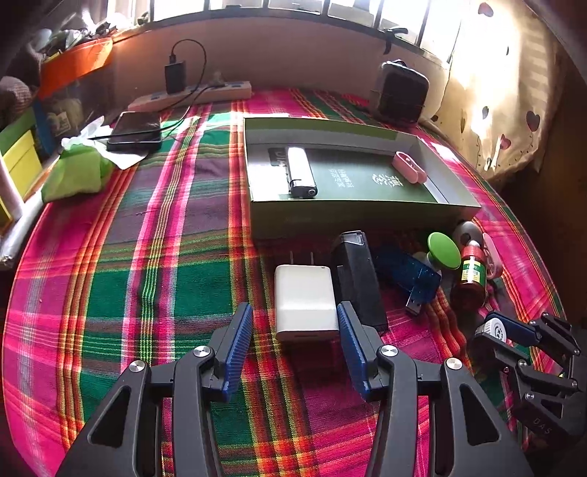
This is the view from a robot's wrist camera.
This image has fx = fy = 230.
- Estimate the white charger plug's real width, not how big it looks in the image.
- 32 mm
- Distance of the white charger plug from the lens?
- 115 mm
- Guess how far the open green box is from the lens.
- 162 mm
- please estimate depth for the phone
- 219 mm
